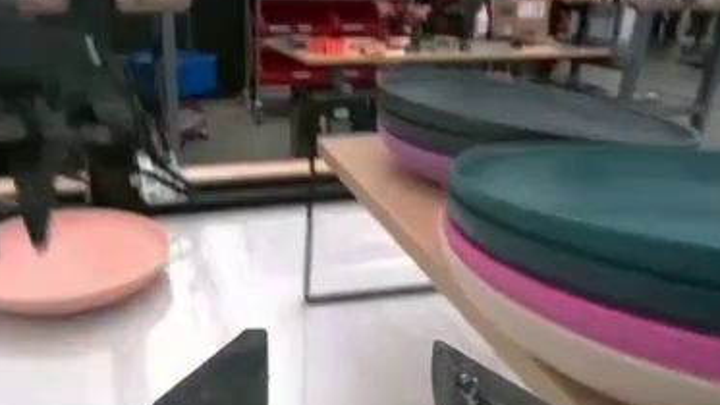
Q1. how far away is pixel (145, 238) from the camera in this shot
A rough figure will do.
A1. 60 cm

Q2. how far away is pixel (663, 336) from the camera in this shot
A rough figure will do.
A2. 16 cm

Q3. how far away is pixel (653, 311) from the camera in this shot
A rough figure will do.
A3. 16 cm

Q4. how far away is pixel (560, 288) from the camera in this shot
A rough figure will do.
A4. 18 cm

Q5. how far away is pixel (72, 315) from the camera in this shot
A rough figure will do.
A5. 49 cm

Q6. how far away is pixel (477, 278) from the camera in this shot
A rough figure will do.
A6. 21 cm

